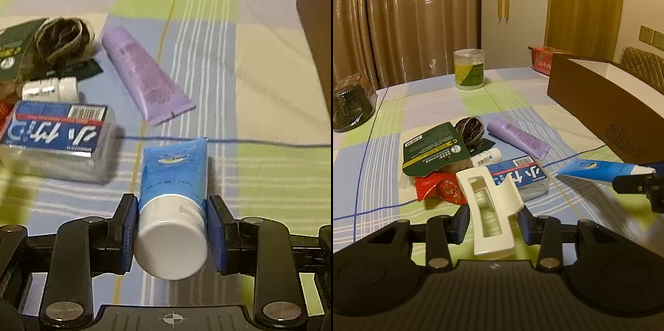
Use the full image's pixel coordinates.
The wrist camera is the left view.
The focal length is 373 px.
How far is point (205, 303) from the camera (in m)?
0.201
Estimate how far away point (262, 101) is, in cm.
32.1
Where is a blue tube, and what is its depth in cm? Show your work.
Location: (174, 194)
Opposite edges: (139, 208), (206, 209)
Span in the image = sqrt((206 - 139)^2 + (209 - 208)^2) = 67 px
Real span ≈ 2.4 cm
Distance = focal length * real span / span in the image = 373 * 2.4 / 67 = 13.4 cm
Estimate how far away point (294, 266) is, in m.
0.072
